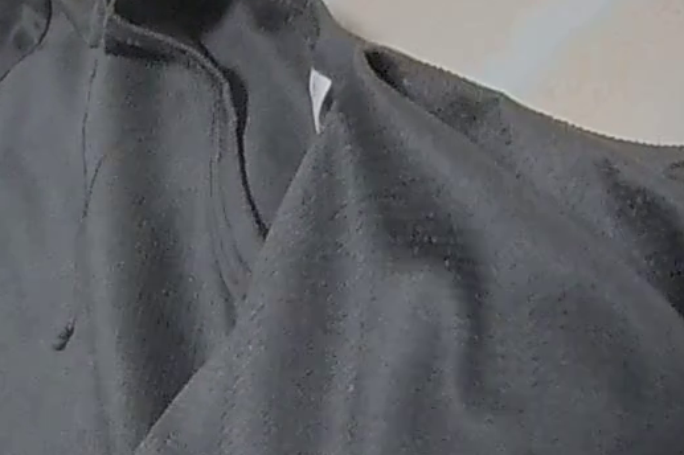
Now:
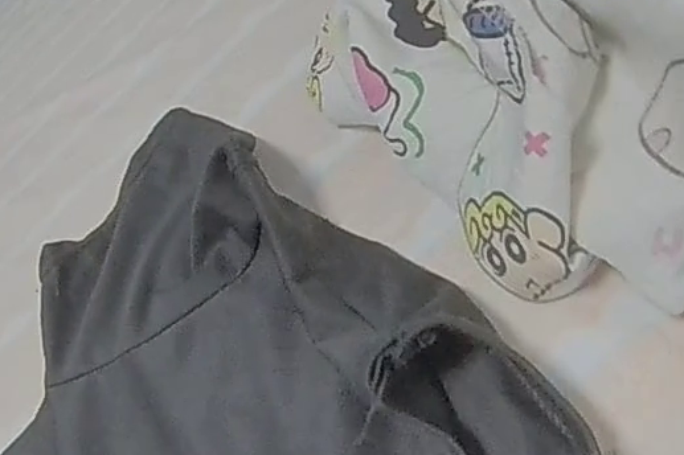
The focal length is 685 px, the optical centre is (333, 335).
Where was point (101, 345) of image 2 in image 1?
out of view
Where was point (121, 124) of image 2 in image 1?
out of view
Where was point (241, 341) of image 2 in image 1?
[33, 88]
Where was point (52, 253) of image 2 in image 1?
out of view
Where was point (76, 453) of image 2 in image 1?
out of view
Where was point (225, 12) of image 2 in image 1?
out of view
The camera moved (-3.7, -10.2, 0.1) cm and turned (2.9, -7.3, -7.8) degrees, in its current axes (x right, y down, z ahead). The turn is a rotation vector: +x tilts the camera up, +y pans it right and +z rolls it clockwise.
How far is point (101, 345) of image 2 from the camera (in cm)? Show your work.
Same point in image 1: out of view, so can't triangulate
Estimated depth ~ 32.2 cm
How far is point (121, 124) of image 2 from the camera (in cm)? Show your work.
Same point in image 1: out of view, so can't triangulate
Estimated depth ~ 44.3 cm
